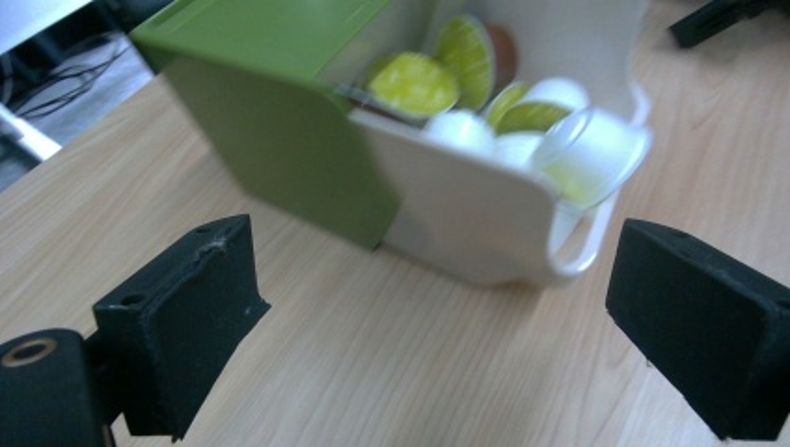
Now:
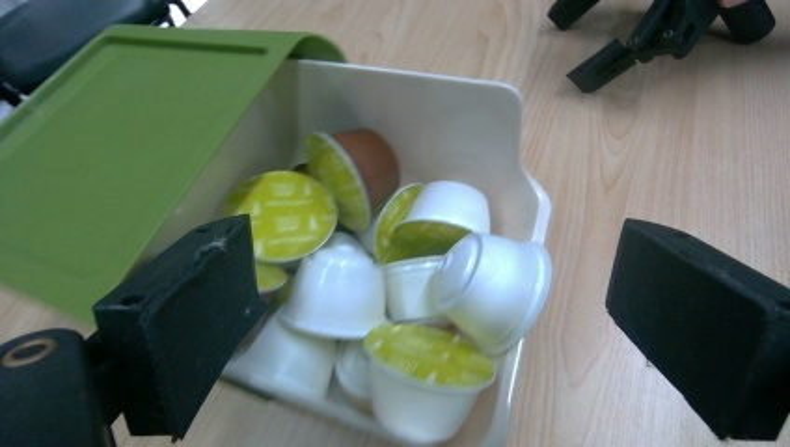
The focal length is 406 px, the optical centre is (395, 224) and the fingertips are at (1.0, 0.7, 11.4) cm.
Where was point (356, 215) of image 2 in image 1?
[476, 94]
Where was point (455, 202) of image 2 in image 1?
[564, 92]
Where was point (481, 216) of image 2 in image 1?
[585, 105]
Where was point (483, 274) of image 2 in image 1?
[586, 137]
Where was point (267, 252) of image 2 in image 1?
[403, 105]
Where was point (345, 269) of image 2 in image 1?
[466, 126]
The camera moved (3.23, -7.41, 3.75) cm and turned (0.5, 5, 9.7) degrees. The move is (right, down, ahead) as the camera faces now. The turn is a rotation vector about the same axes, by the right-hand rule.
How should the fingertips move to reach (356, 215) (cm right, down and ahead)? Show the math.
Match in image 1: (476, 94)
Lens distortion: small
Corrected for the turn = (476, 94) rotated by (-0.5, -5, -9.7) degrees = (417, 91)
Parallax in y = 91 - 215 = -124 px
Pixels from centre = 91 - 224 = -133 px
Depth = (focal length × move down - pixels from centre × move ahead) / parallax = (406 × (-7.41) - (-133) × 3.75) / (-124) = (-3008.46 - (-498.75)) / (-124) = -2509.71 / (-124) = 20.2 cm
Right of the camera = (x - centre x) × depth / focal length = (356 - 395) × 20.2 / 406 = -1.9 cm
Down from the camera = (y - centre y) × depth / focal length = (215 - 224) × 20.2 / 406 = -0.4 cm
Offset = (right, down, depth) - fingertips = (-1.9, -0.4, 20.2) - (1.0, 0.7, 11.4) = (-2.9, -1.1, 8.8) cm
Would the fingertips close on that exact spot? no
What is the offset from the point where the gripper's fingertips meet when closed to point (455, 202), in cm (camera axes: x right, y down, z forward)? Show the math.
Match in image 1: (564, 92)
Lens distortion: small
Corrected for the turn = (564, 92) rotated by (-0.5, -5, -9.7) degrees = (500, 77)
Parallax in y = 77 - 202 = -125 px
Pixels from centre = 77 - 224 = -147 px
Depth = (focal length × move down - pixels from centre × move ahead) / parallax = (406 × (-7.41) - (-147) × 3.75) / (-125) = (-3008.46 - (-551.25)) / (-125) = -2457.21 / (-125) = 19.7 cm
Right of the camera = (x - centre x) × depth / focal length = (455 - 395) × 19.7 / 406 = 2.9 cm
Down from the camera = (y - centre y) × depth / focal length = (202 - 224) × 19.7 / 406 = -1.1 cm
Offset = (right, down, depth) - fingertips = (2.9, -1.1, 19.7) - (1.0, 0.7, 11.4) = (1.9, -1.8, 8.3) cm
Would the fingertips close on that exact spot? no
